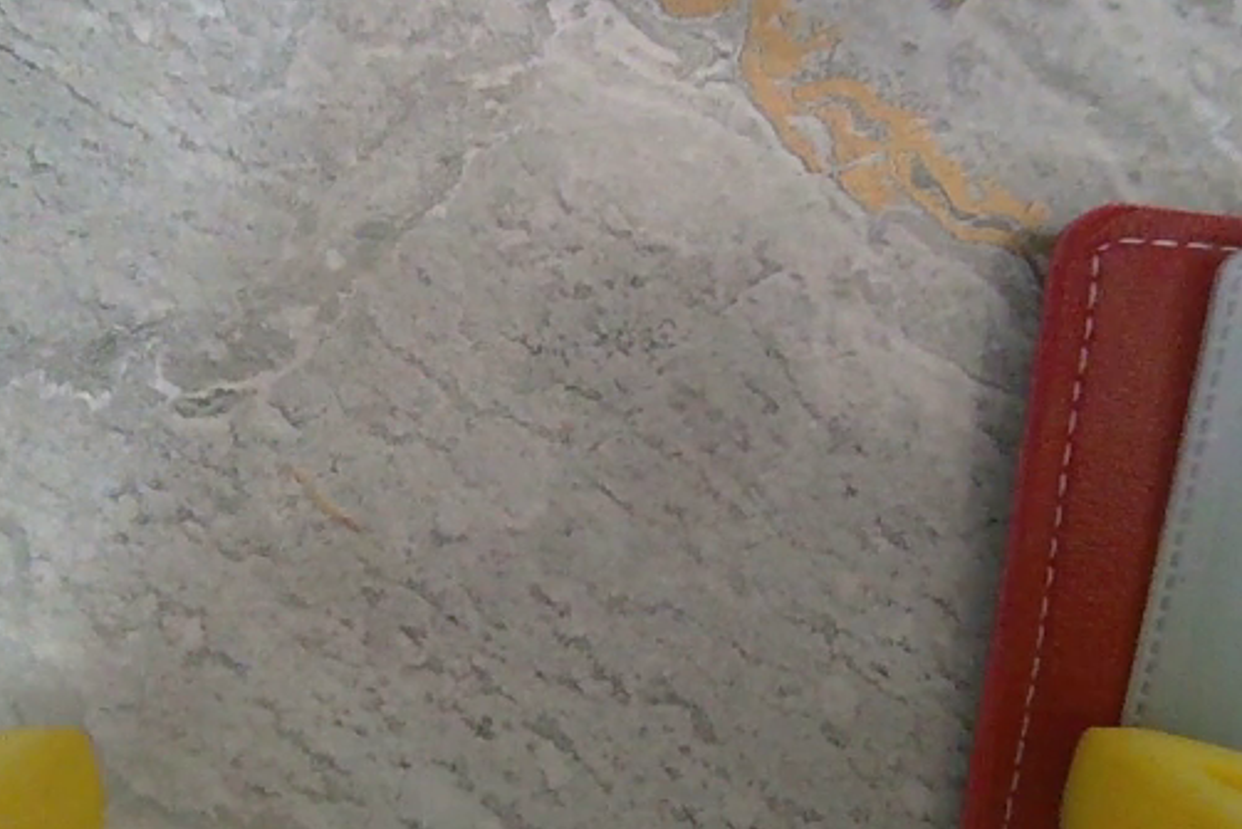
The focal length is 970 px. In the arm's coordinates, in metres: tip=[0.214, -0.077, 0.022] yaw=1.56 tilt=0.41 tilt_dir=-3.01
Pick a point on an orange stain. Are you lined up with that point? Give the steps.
Orange stain: at (886, 159)
Going straight down, the gripper lands at: (586, 742)
Error right in the image ≈ 0.031 m
Error up in the image ≈ 0.060 m
Image right, in the arm's axes = (cos(yaw), sin(yaw)) = (cos(1.56), sin(1.56)) = (0.011, 1.000)
Image up, in the arm's axes = (-sin(yaw), cos(yaw)) = (-1.000, 0.011)
Move = error right × image right + error up × image up = 0.031 × (0.011, 1.000) + 0.060 × (-1.000, 0.011) = (-0.060, 0.032) m
Target = tip + move = (0.214, -0.077) + (-0.060, 0.032) = (0.154, -0.045) m
Distance to move = √((-0.060)² + 0.032²) = 0.068 m
Lined up (within 0.02 m)? 0.068 ≥ 0.02, so no
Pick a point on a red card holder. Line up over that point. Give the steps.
Red card holder: at (1129, 293)
Going straight down, the gripper lands at: (586, 742)
Error right in the image ≈ 0.052 m
Error up in the image ≈ 0.046 m
Image right, in the arm's axes = (cos(yaw), sin(yaw)) = (cos(1.56), sin(1.56)) = (0.011, 1.000)
Image up, in the arm's axes = (-sin(yaw), cos(yaw)) = (-1.000, 0.011)
Move = error right × image right + error up × image up = 0.052 × (0.011, 1.000) + 0.046 × (-1.000, 0.011) = (-0.045, 0.053) m
Target = tip + move = (0.214, -0.077) + (-0.045, 0.053) = (0.169, -0.024) m
Distance to move = √((-0.045)² + 0.053²) = 0.070 m
Lined up before moving (within 0.02 m)? 0.070 ≥ 0.02, so no
